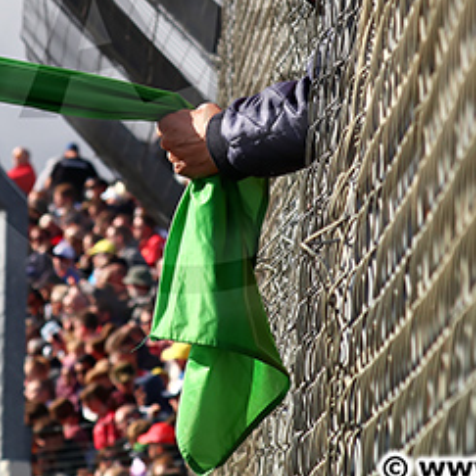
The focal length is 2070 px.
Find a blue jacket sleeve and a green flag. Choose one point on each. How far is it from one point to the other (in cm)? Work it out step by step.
Blue jacket sleeve: pixel (261, 132), depth ≈ 285.9 cm
Green flag: pixel (190, 239), depth ≈ 291.7 cm
Difference in the image plane ≈ 18.3 cm
Depth difference = 291.7 − 285.9 = 5.8 cm
Total distance = √(difference in the image plane² + depth difference²) = √(18.3² + 5.8²) = 19.2 cm
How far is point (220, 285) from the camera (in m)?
2.883
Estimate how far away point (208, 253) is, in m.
2.888
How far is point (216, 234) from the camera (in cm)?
290.1
